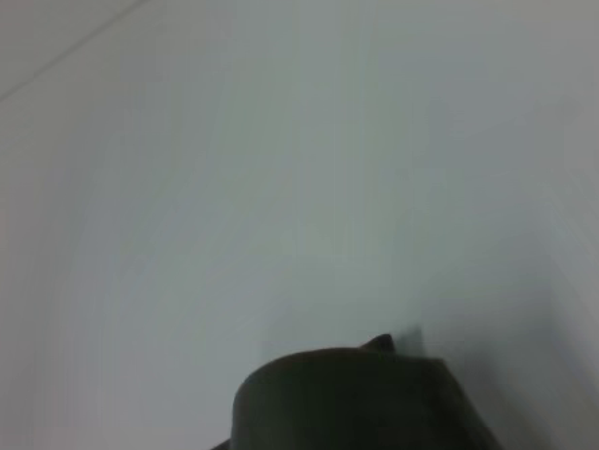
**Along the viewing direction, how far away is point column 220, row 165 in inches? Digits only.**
13.9

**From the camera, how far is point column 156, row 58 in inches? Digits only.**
16.1

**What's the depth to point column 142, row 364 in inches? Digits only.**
13.9

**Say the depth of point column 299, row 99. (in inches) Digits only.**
12.9

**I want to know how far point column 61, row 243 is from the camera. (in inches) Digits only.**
16.8

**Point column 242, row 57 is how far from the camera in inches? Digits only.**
14.2

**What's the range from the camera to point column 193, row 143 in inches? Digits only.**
14.5

